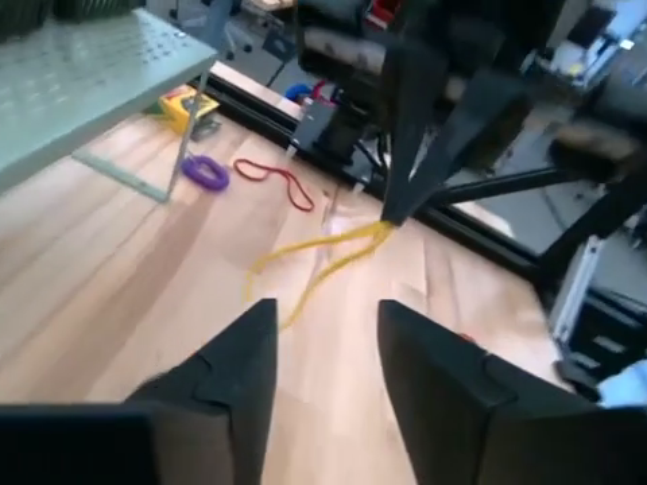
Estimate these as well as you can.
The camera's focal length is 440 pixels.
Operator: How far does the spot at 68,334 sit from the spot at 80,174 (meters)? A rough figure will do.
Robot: 0.17
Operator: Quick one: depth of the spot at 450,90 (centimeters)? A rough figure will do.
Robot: 21
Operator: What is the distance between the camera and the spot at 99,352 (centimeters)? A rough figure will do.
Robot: 27
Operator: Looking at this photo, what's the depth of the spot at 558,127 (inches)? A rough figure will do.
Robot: 9
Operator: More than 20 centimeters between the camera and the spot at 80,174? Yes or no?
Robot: yes
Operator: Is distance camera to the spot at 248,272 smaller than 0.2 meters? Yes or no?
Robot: no
